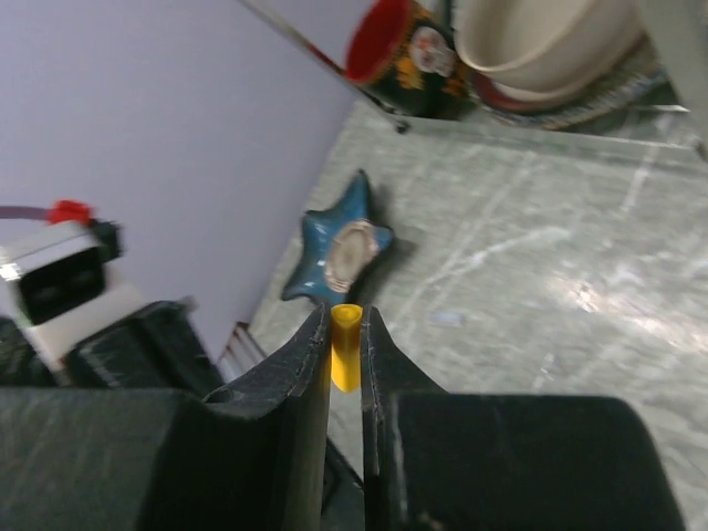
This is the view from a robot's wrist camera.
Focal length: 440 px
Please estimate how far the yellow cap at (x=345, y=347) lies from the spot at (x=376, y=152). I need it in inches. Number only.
21.1
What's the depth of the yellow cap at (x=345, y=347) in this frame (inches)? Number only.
5.7
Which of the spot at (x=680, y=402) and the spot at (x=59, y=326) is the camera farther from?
spot at (x=680, y=402)
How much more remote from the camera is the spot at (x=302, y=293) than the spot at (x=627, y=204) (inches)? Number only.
10.4
